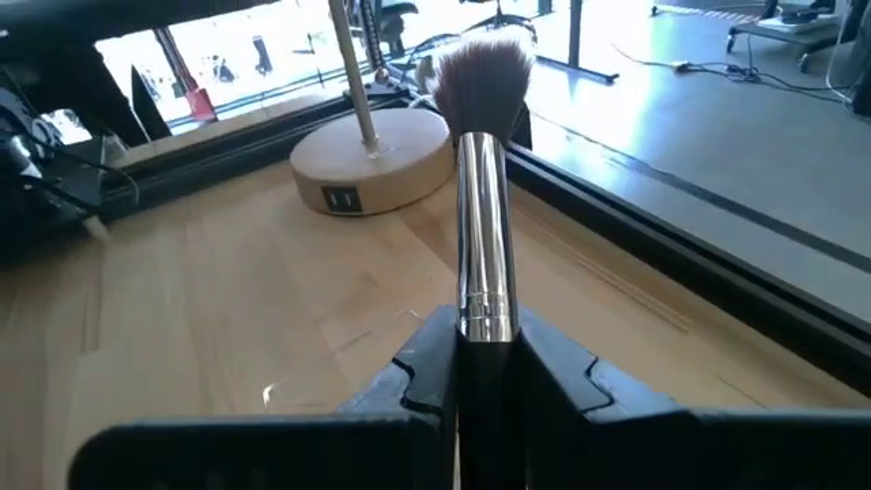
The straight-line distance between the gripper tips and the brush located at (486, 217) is 27 mm.
